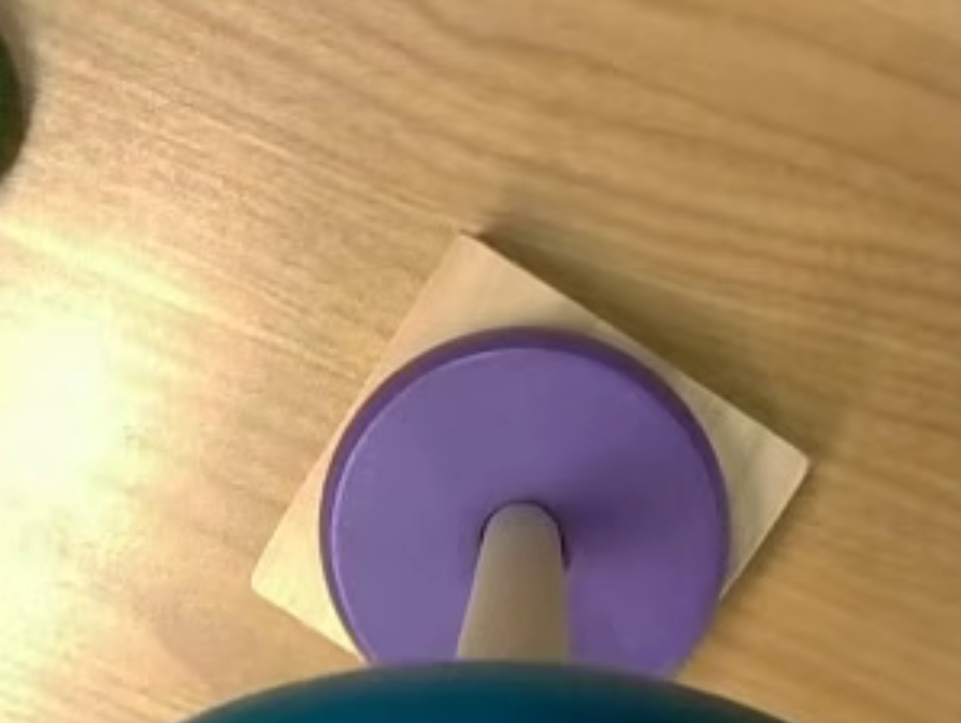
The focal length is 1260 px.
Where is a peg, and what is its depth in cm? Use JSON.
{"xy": [517, 585], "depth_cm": 17.9}
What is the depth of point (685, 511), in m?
0.229
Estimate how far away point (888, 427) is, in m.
0.263
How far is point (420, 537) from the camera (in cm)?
23.2
